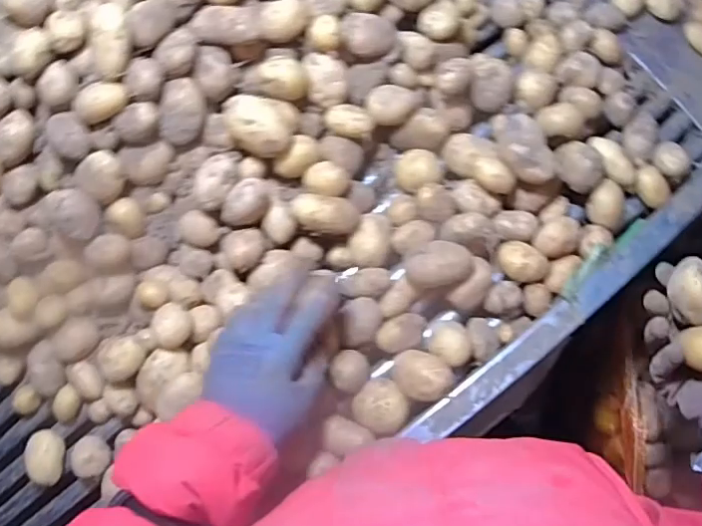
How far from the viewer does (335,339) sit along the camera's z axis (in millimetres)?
542

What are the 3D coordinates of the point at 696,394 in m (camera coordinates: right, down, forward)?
(0.292, 0.103, 0.447)

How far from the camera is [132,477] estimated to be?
36.5cm

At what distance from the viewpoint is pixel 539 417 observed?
93.1cm

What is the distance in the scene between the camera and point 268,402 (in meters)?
0.434

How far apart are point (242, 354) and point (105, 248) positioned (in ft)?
0.604

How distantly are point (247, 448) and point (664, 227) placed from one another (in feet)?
1.406

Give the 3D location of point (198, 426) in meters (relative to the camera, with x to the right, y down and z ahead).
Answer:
(-0.108, 0.115, 0.415)

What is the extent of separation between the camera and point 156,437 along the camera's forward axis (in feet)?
1.295

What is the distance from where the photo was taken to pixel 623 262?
20.55 inches

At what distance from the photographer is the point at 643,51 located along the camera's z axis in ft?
2.071

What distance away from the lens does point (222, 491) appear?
14.46 inches

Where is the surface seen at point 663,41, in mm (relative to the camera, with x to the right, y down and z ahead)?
(373, -272, 632)

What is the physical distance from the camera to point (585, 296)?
1.682 ft
